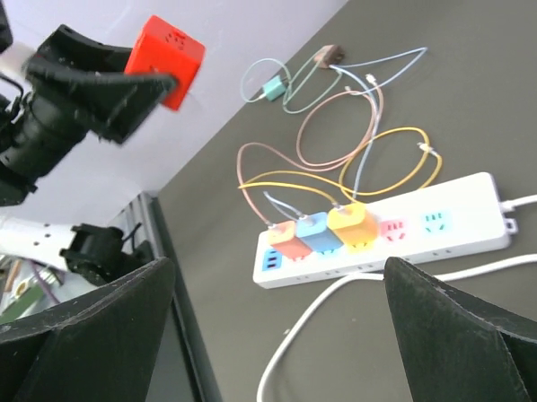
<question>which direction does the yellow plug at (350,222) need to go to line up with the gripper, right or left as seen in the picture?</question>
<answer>Left.</answer>
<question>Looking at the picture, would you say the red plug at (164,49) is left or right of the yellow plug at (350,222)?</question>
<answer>Left.</answer>
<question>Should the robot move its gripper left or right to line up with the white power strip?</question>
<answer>Right.</answer>
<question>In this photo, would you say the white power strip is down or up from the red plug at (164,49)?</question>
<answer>Down.</answer>
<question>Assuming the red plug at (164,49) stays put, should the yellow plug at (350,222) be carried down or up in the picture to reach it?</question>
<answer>Up.</answer>
